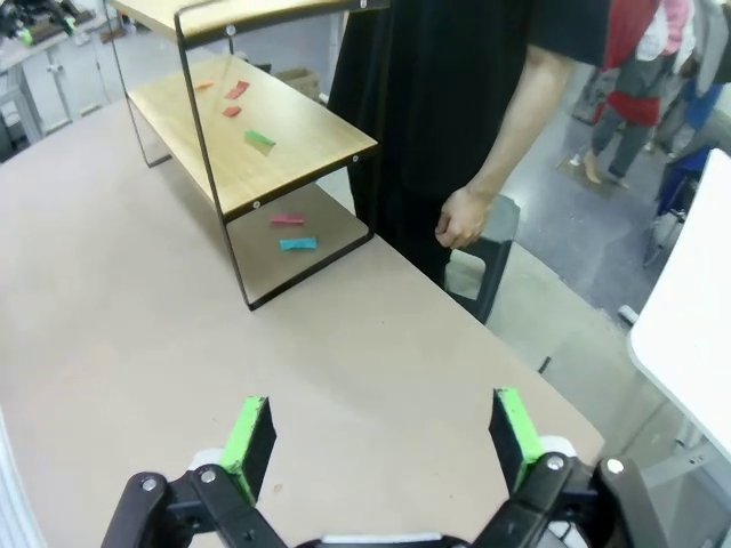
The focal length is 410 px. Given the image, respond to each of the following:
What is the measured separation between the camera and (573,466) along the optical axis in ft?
0.299

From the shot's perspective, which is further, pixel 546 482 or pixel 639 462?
pixel 639 462

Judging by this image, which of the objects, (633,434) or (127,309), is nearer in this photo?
(127,309)

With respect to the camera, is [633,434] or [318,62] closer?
[633,434]

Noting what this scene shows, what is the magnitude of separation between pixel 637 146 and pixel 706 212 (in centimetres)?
157.5

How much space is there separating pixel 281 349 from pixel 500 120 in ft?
1.610

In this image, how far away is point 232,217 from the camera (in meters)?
0.383

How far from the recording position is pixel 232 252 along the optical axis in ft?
1.336

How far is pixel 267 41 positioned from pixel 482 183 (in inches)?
127.16

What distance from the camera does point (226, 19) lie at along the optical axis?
0.243 meters

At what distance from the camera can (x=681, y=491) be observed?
1120 millimetres

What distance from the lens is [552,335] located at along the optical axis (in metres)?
1.542

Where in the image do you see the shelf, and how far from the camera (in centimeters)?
(286, 154), 43.6 centimeters

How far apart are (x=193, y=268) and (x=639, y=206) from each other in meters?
2.591

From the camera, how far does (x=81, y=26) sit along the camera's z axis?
1.561m

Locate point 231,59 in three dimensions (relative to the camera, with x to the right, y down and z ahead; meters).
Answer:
(-0.231, -0.390, 0.606)

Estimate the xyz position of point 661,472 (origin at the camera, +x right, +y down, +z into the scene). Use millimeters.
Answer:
(602, 378, 616)

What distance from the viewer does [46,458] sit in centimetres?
35.3
